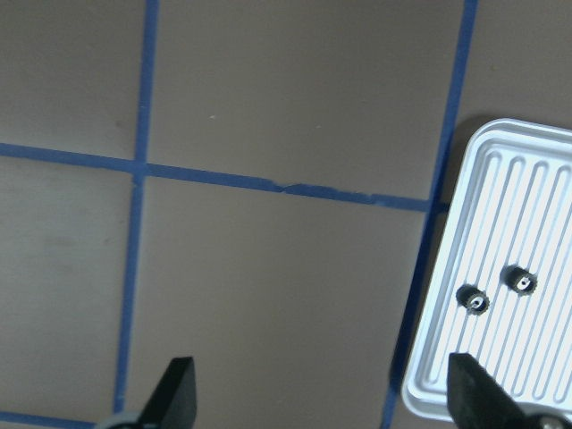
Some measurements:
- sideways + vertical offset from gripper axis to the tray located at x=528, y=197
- Right 18.2cm, up 5.2cm
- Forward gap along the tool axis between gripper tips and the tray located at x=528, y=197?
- Around 18.3cm
